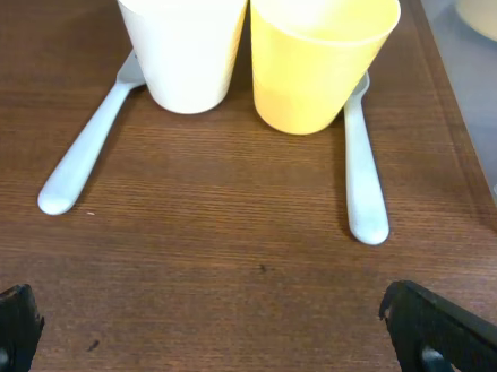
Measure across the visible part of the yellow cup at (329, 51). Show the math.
Real size ≈ 6.4 cm
Opposite edges: (253, 51), (377, 51)
Size in the image = 377 − 253 = 124 px
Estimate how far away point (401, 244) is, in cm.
20.5
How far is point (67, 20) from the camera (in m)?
0.315
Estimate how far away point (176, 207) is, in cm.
21.7
